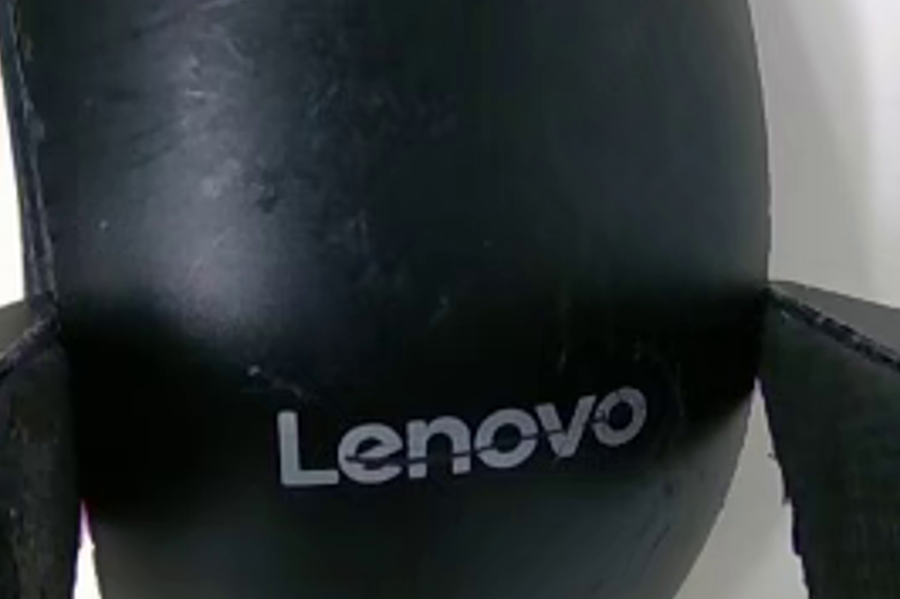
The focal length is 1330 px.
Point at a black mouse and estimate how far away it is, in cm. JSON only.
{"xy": [380, 69], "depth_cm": 9.0}
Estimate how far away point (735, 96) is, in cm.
10.3
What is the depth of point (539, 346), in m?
0.088
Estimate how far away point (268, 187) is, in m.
0.088
